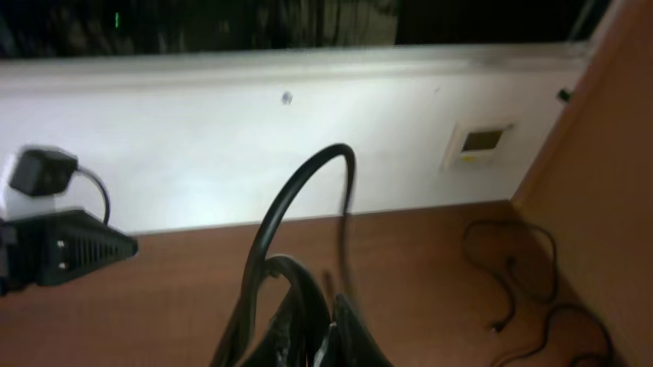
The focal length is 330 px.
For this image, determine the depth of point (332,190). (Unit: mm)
Looks like 752 millimeters.
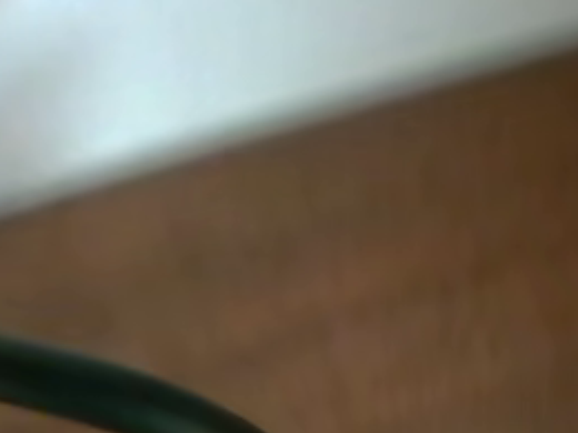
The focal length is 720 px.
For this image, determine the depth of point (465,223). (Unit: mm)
Looks like 333 millimeters.
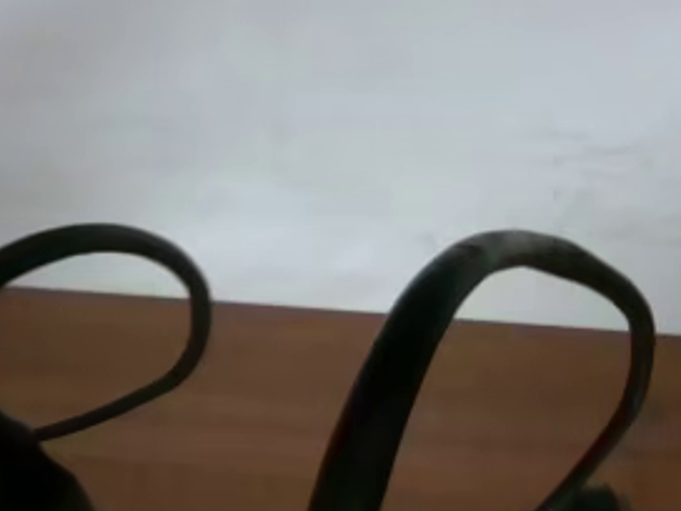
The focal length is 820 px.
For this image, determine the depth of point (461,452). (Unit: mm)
Looks like 595 millimeters.
